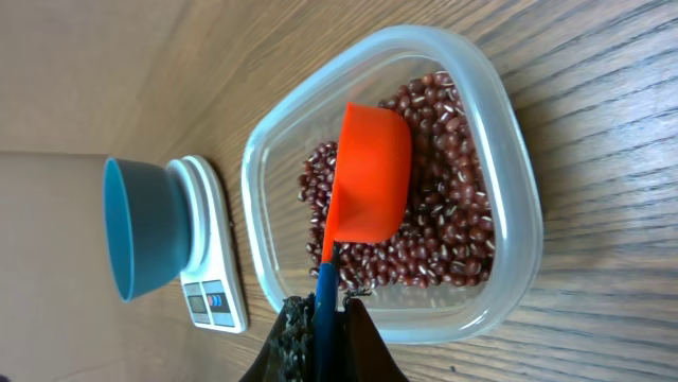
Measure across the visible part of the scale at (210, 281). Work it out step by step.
Real size: about 21.4 cm
Edge pixels: (186, 156), (220, 330)
Size in pixels = sqrt((220 - 186)^2 + (330 - 156)^2) = 177 px
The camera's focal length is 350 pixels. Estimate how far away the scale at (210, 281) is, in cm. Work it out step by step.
Depth = focal length * real size / size in pixels = 350 * 21.4 / 177 = 42.3 cm
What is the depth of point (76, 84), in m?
0.635
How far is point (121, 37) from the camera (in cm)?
52.8
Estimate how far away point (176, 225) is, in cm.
37.3
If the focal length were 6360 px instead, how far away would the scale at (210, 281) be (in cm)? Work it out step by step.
Depth = focal length * real size / size in pixels = 6360 * 21.4 / 177 = 768.9 cm
